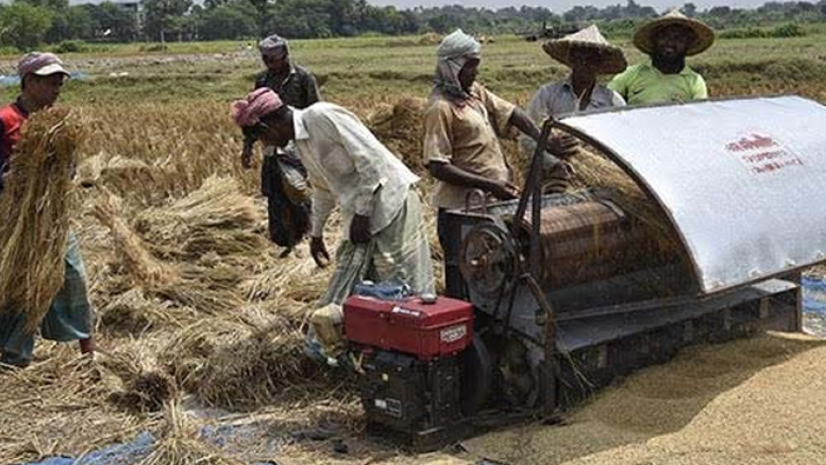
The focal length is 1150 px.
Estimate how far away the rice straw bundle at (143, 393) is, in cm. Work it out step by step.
Endpoints: (113, 403), (173, 378)
Physical size ≈ 28.8 cm
Size in the image = √((173 − 113)² + (403 − 378)²) = 65 px
Distance from the camera = focal length × physical size ÷ size in the image = 1150 × 28.8 ÷ 65 = 509.5 cm
